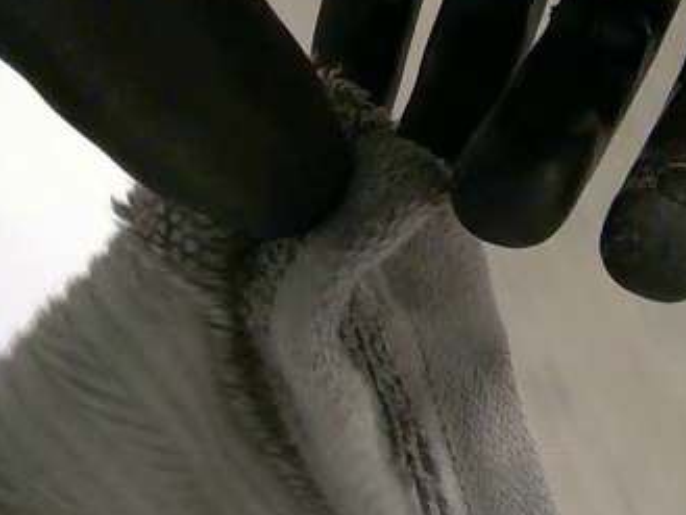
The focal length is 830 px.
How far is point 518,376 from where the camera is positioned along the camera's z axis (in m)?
0.603

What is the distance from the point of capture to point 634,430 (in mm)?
558

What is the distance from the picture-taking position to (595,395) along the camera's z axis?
0.575m

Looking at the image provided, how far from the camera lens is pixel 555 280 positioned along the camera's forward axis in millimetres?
596

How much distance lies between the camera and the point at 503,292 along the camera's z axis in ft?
2.022

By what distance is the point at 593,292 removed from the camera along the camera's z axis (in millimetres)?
582
